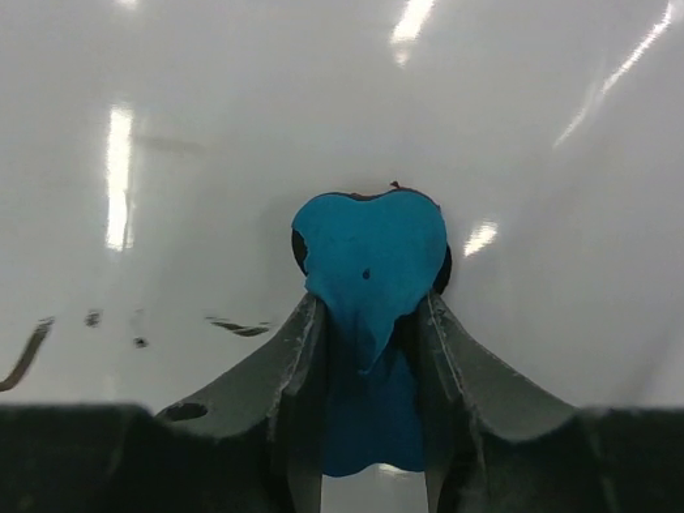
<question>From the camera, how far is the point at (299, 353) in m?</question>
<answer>0.102m.</answer>
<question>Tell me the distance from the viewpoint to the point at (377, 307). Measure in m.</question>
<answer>0.132m.</answer>
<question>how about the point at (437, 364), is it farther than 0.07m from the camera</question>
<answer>Yep.</answer>
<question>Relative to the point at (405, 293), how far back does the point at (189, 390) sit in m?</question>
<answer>0.027m.</answer>
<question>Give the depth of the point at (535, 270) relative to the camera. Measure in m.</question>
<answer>0.142m.</answer>
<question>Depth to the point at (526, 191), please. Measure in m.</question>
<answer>0.137m.</answer>
